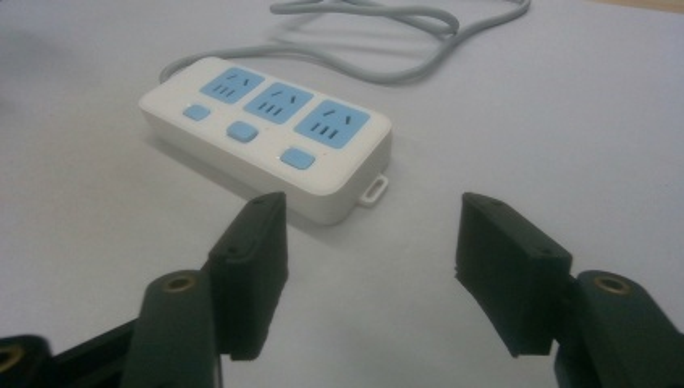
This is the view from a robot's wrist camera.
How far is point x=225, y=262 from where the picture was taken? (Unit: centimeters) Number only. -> 6.9
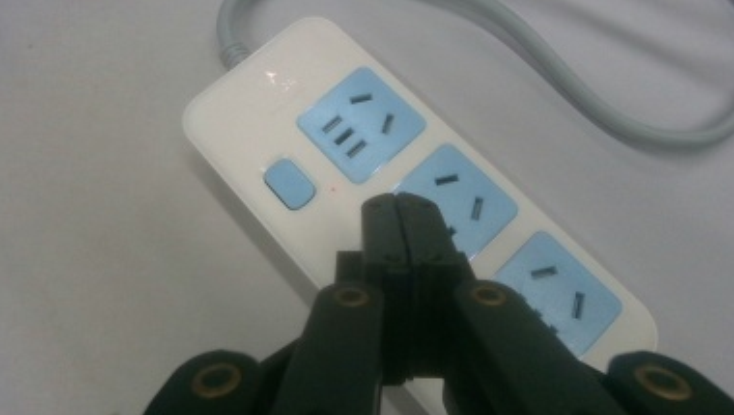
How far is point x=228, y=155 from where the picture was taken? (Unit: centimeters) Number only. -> 14.5
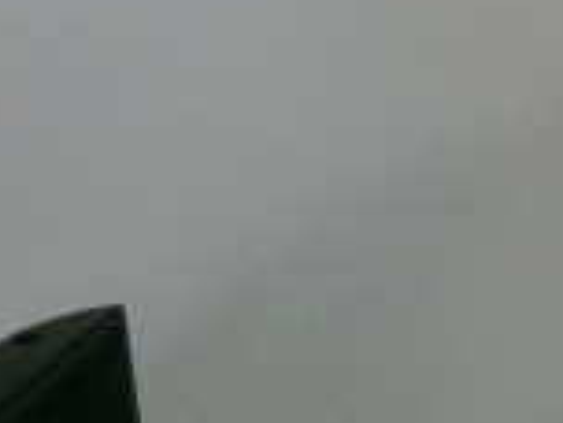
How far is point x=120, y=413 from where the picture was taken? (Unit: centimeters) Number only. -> 8.6
